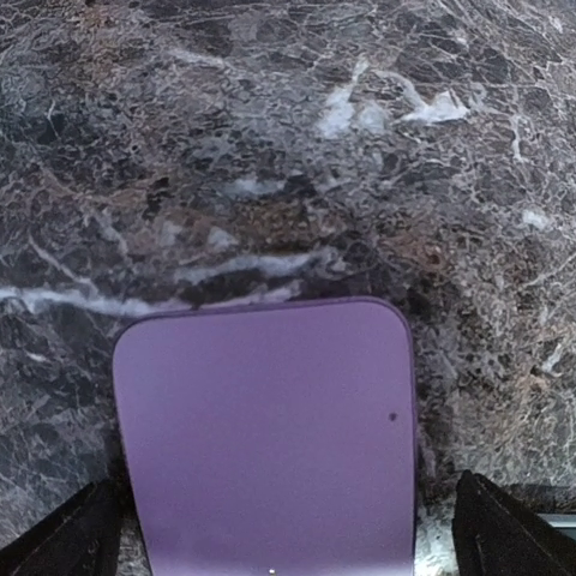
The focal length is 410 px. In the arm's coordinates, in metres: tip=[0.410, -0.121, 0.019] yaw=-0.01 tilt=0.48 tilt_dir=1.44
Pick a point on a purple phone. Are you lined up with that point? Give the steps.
Purple phone: at (265, 444)
Spot straight below the gripper: (288, 508)
Offset right in the picture ≈ -0.005 m
Offset up in the picture ≈ 0.019 m
Picture right, in the arm's axes = (cos(yaw), sin(yaw)) = (cos(-0.01), sin(-0.01)) = (1.000, -0.010)
Picture up, in the arm's axes = (-sin(yaw), cos(yaw)) = (0.010, 1.000)
Move = offset right · picture right + offset up · picture up = -0.005 · (1.000, -0.010) + 0.019 · (0.010, 1.000) = (-0.005, 0.019) m
New position = tip + move = (0.410, -0.121) + (-0.005, 0.019) = (0.405, -0.102) m
Distance to move = √((-0.005)² + 0.019²) = 0.01965 m
Lined up (within 0.02 m)? 0.01965 < 0.02, so yes
